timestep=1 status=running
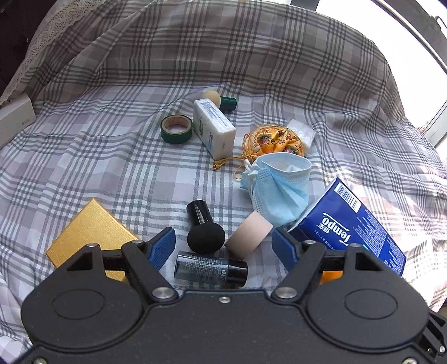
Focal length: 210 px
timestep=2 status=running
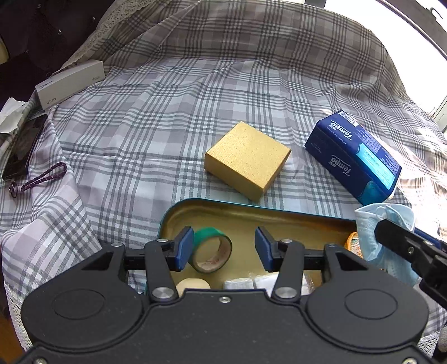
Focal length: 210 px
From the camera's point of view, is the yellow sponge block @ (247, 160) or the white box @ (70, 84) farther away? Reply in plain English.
It would be the white box.
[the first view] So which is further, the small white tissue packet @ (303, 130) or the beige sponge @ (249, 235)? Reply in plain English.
That's the small white tissue packet.
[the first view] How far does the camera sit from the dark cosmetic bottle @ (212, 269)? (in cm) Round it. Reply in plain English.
It's roughly 18 cm from the lens.
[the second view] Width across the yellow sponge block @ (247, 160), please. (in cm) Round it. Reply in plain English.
My estimate is 9 cm.
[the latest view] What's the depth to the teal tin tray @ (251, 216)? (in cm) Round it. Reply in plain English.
About 25 cm.
